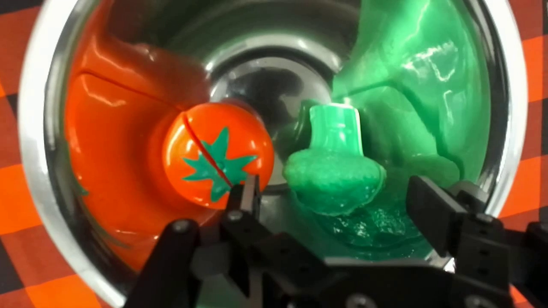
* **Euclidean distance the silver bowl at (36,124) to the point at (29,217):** 110 millimeters
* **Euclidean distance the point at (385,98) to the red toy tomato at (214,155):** 97 millimeters
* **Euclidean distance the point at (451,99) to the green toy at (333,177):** 64 millimeters
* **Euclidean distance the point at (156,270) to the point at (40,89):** 90 millimeters
